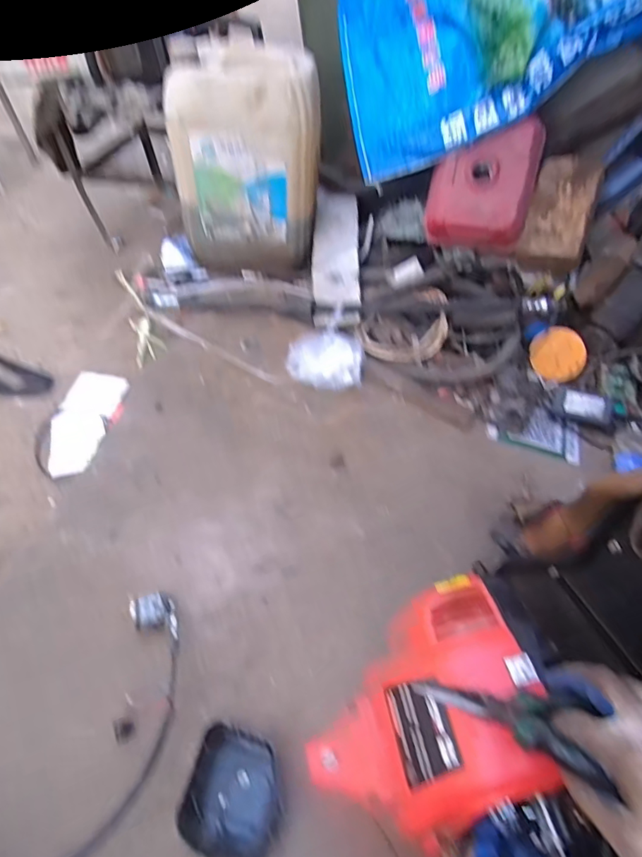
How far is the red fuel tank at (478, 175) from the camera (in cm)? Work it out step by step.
Edges: (500, 130), (500, 251)
True span ≈ 23.3 cm
Apparent span = 251 - 130 = 121 px
Focal length ≈ 510 px
Depth = focal length * true span / apparent span = 510 * 23.3 / 121 = 98.2 cm
